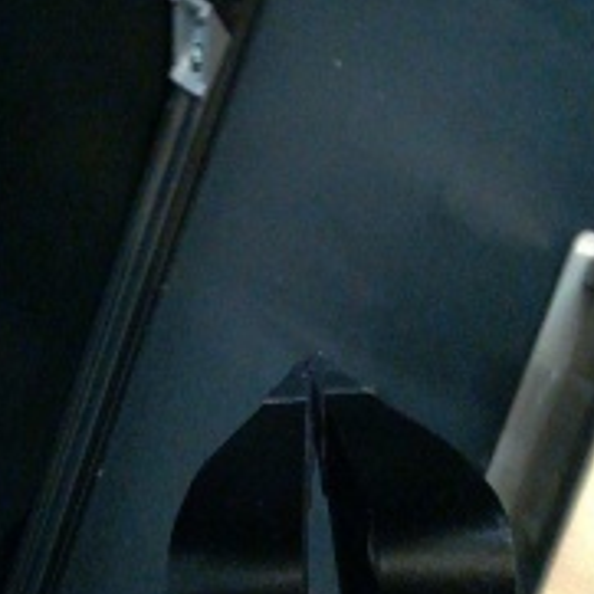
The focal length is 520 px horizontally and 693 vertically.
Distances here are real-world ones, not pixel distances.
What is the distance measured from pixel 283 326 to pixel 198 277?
0.07 metres

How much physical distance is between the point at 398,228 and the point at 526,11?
132mm

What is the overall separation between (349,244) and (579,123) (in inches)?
6.03

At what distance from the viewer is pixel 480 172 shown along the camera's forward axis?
1.079 ft

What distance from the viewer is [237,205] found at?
1.163ft

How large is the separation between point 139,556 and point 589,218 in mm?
339

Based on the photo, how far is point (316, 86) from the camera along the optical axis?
1.147 ft

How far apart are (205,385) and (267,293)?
0.06m

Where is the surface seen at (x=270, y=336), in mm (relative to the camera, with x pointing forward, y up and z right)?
(346, -20, -18)

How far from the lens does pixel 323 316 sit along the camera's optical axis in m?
0.34

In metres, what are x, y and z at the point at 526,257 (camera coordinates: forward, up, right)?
(0.320, 0.018, 0.142)

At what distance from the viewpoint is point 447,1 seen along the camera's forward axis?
33.9 centimetres

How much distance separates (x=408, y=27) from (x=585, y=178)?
5.24 inches

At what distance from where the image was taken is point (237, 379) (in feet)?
1.14

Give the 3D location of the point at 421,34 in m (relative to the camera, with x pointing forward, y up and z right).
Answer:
(0.340, 0.130, 0.082)

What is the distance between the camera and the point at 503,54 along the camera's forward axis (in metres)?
0.33

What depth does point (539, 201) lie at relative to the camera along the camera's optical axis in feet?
1.05

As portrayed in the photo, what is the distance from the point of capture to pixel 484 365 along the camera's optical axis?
320mm
